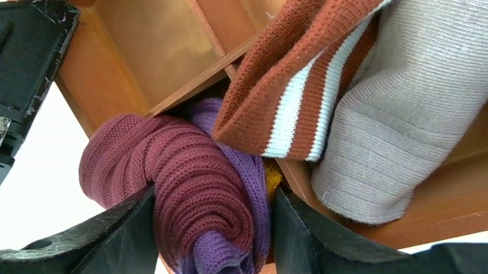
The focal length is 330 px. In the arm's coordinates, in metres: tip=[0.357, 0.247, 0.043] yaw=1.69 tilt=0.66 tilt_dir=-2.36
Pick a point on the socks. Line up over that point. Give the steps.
Socks: at (197, 190)
Spot straight below the gripper: (216, 187)
Error right in the picture ≈ 0.004 m
Error up in the picture ≈ 0.012 m
Picture right, in the arm's axes = (cos(yaw), sin(yaw)) = (cos(1.69), sin(1.69)) = (-0.119, 0.993)
Picture up, in the arm's axes = (-sin(yaw), cos(yaw)) = (-0.993, -0.119)
Move = error right · picture right + error up · picture up = 0.004 · (-0.119, 0.993) + 0.012 · (-0.993, -0.119) = (-0.012, 0.003) m
Target = tip + move = (0.357, 0.247) + (-0.012, 0.003) = (0.345, 0.250) m
Distance to move = √((-0.012)² + 0.003²) = 0.012 m
Already lined up (within 0.02 m)? 0.012 < 0.02, so yes
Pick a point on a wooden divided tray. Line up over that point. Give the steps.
Wooden divided tray: at (147, 24)
Spot straight below the gripper: (216, 187)
Error right in the picture ≈ -0.060 m
Error up in the picture ≈ 0.070 m
Picture right, in the arm's axes = (cos(yaw), sin(yaw)) = (cos(1.69), sin(1.69)) = (-0.119, 0.993)
Picture up, in the arm's axes = (-sin(yaw), cos(yaw)) = (-0.993, -0.119)
Move = error right · picture right + error up · picture up = -0.060 · (-0.119, 0.993) + 0.070 · (-0.993, -0.119) = (-0.062, -0.068) m
Target = tip + move = (0.357, 0.247) + (-0.062, -0.068) = (0.295, 0.179) m
Distance to move = √((-0.062)² + (-0.068)²) = 0.092 m
Already lined up (within 0.02 m)? 0.092 ≥ 0.02, so no
